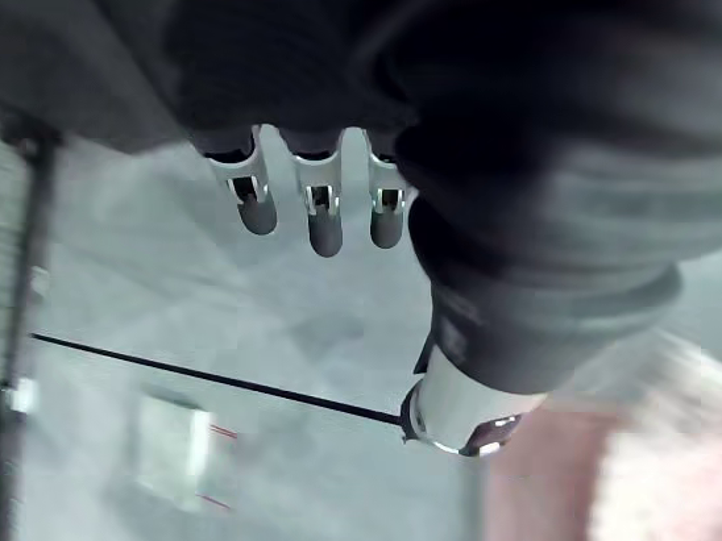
Prompt: how far between the point at (629, 323) and the point at (281, 90)
I need it in millimetres.
Response: 65 mm

Prompt: Need the farther of the point at (370, 117) and the point at (492, 70) from the camera.
Response: the point at (370, 117)

Prompt: I need the actual distance from the point at (167, 67) to the point at (298, 24), not the on-screen one. I need it in millimetres.
Response: 29 mm

Prompt: What's the z-distance of the point at (629, 323) from the camera? I need it in millimetres.
Response: 59 mm

Prompt: Work out how far the point at (697, 63) is from the camera's viewpoint. I need it in millimetres.
Response: 36 mm

Prompt: Need depth of the point at (298, 24) from the camera. I need it in millimetres.
Response: 53 mm

Prompt: Tell me the distance from the viewpoint to the point at (281, 90). I need it in millimetres.
Response: 66 mm

